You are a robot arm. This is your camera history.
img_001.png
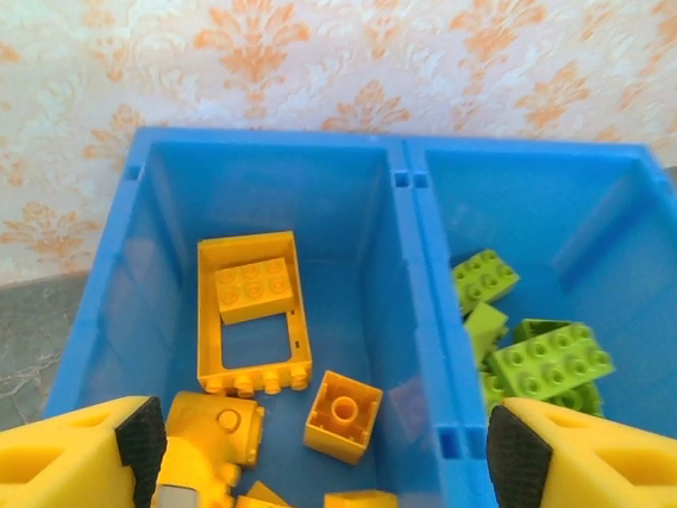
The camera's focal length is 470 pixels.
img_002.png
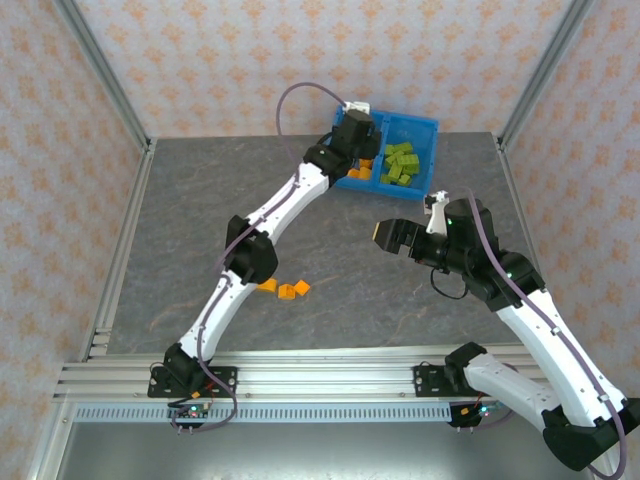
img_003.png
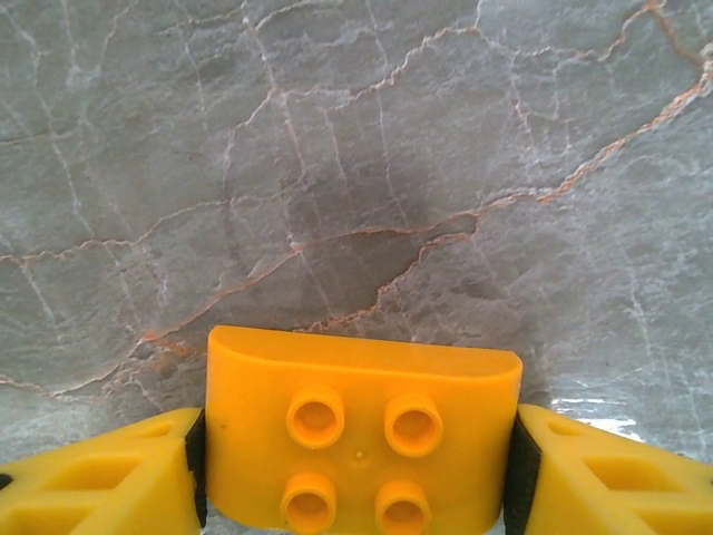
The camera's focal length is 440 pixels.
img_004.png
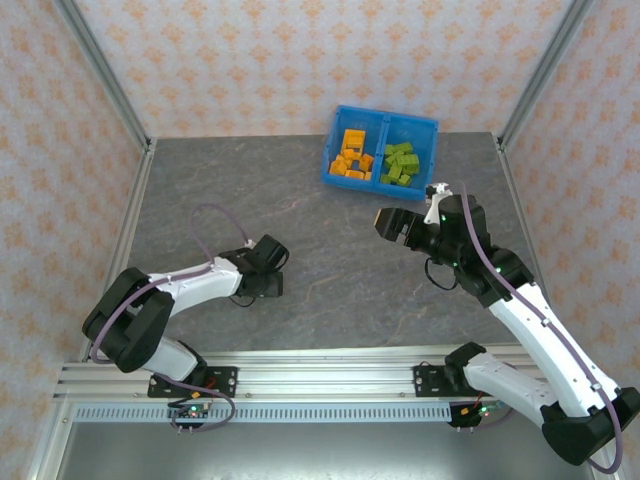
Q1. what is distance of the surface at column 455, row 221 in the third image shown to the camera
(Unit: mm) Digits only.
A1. 89

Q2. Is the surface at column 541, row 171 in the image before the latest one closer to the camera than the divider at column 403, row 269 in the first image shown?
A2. Yes.

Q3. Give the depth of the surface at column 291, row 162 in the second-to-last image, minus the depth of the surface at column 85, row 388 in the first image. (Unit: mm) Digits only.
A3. -87

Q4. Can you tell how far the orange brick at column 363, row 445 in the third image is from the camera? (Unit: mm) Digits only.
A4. 77

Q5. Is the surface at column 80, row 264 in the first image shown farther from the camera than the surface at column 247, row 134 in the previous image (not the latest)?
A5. Yes.

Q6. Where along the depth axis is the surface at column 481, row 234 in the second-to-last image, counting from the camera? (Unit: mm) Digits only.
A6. 89

